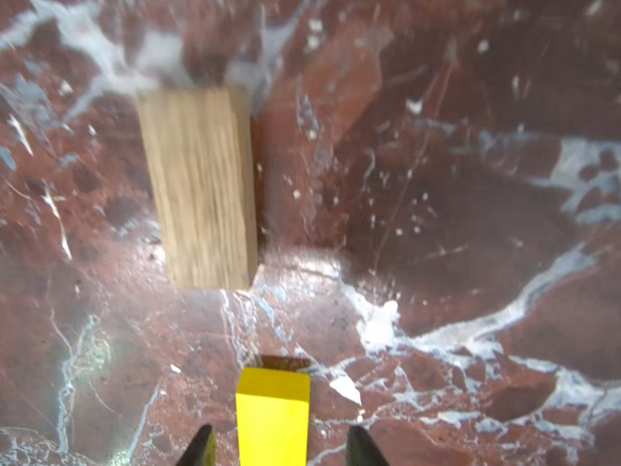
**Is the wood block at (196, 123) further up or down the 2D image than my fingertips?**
up

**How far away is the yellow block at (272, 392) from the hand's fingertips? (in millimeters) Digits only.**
41

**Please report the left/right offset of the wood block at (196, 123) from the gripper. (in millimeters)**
24 left

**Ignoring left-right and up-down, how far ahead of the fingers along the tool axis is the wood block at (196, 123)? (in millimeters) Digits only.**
36

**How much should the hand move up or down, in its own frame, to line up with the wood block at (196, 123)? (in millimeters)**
76 up

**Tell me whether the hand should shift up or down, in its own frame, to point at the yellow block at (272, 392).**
down

